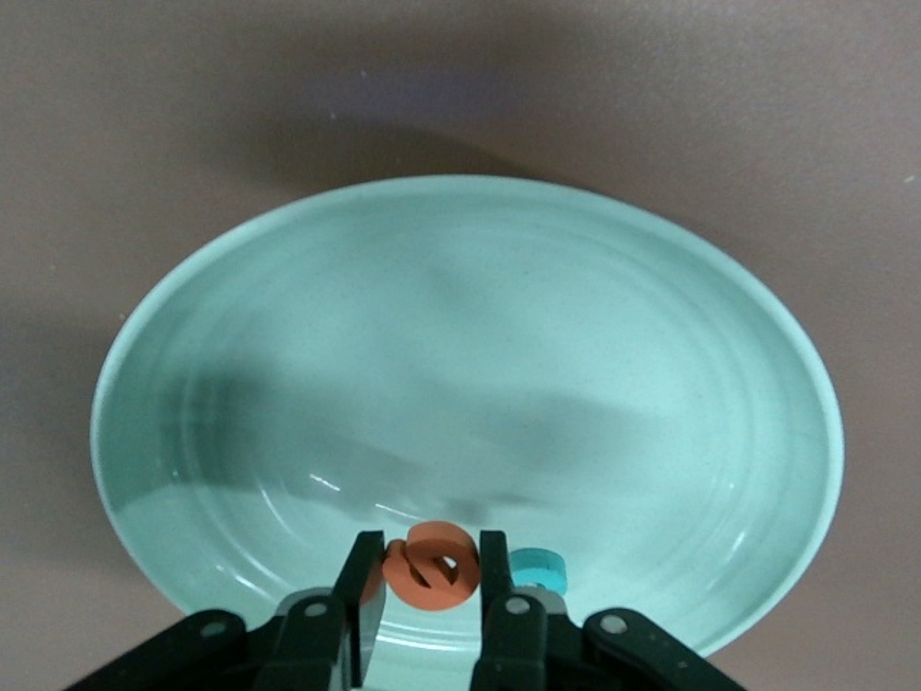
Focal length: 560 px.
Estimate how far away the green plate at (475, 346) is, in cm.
13.3
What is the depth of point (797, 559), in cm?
15.6
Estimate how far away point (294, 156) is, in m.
0.127
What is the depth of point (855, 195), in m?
0.129
